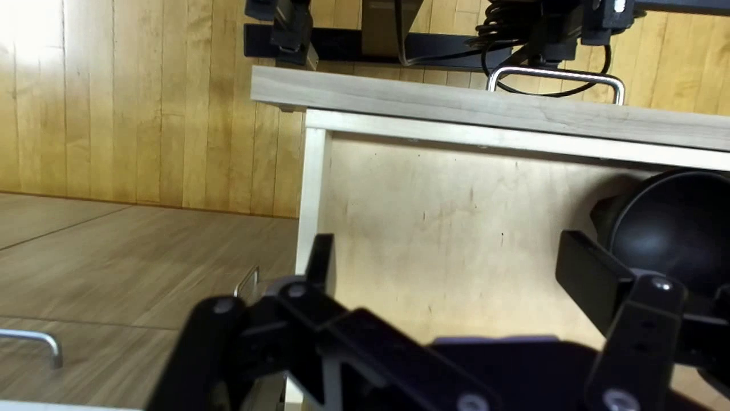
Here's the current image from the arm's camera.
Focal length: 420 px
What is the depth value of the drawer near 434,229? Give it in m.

0.378 m

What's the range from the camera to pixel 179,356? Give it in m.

0.091 m

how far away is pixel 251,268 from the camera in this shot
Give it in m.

0.631 m

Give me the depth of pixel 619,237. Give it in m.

0.352 m

